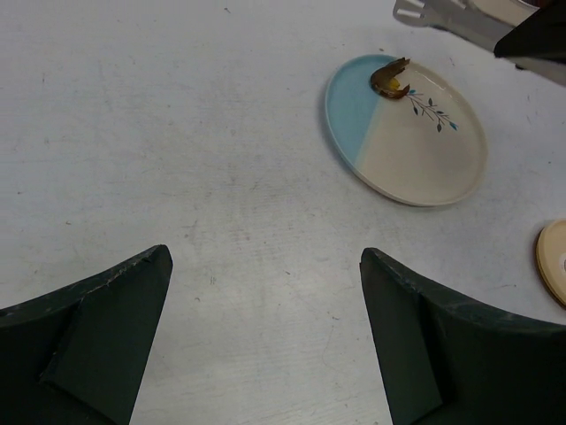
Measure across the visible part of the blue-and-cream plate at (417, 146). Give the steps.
Actual size ≈ 20.7 cm
Opposite edges: (337, 72), (473, 191)
Size in the image = √((473 − 337)² + (191 − 72)²) = 181 px
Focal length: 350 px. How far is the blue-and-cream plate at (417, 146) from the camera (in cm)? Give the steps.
Distance = focal length × actual size / size in the image = 350 × 20.7 / 181 = 40.0 cm
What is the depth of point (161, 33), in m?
0.382
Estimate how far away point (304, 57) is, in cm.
42.0
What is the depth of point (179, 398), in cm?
25.3
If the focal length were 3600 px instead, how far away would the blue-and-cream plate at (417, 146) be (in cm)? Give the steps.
Distance = focal length × actual size / size in the image = 3600 × 20.7 / 181 = 411.7 cm
